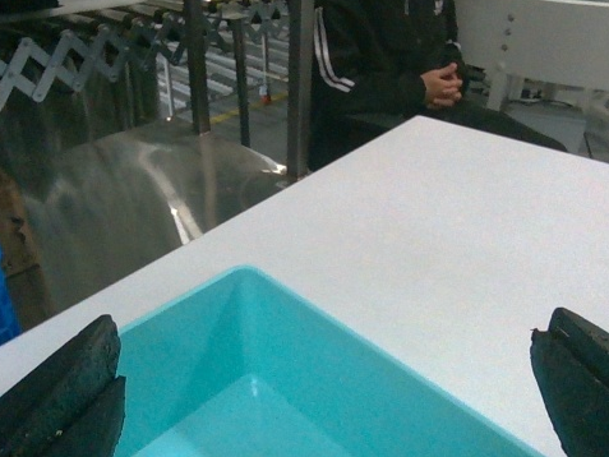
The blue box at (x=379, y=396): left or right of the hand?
right
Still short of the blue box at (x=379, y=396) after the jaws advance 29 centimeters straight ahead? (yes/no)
No.
